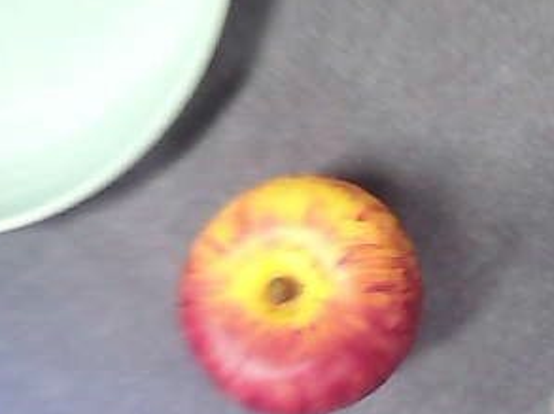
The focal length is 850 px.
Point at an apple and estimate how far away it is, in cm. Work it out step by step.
Position in the image: (299, 284)
Edge pixels: (192, 350), (409, 242)
Size in the image = sqrt((409 - 192)^2 + (350 - 242)^2) = 242 px
True size: about 6.9 cm
Depth = focal length * true size / size in the image = 850 * 6.9 / 242 = 24.2 cm
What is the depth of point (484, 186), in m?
0.291
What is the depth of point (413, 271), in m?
0.242
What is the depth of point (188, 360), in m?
0.302
